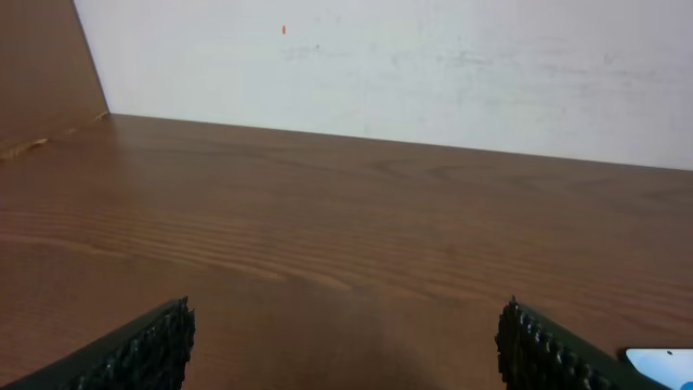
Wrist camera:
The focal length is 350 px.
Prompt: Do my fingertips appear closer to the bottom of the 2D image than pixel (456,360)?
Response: no

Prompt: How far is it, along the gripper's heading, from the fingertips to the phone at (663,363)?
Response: 110 millimetres

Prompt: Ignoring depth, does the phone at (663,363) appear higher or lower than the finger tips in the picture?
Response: lower

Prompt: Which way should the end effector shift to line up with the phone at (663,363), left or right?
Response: right

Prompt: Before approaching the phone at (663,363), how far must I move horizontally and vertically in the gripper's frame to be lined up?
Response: right by 236 millimetres, down by 156 millimetres

